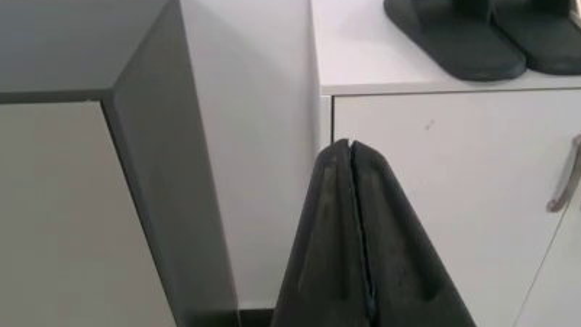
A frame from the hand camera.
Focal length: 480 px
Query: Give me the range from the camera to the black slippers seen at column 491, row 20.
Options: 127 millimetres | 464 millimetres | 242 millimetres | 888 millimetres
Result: 464 millimetres
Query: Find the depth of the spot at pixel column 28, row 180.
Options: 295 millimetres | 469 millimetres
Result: 469 millimetres
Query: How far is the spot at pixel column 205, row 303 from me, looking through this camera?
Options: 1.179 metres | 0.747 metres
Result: 0.747 metres
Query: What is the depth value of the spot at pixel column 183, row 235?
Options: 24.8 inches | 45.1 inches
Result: 24.8 inches
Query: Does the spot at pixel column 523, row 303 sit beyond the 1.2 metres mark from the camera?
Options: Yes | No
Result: No
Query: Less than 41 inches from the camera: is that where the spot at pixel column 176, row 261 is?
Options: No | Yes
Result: Yes
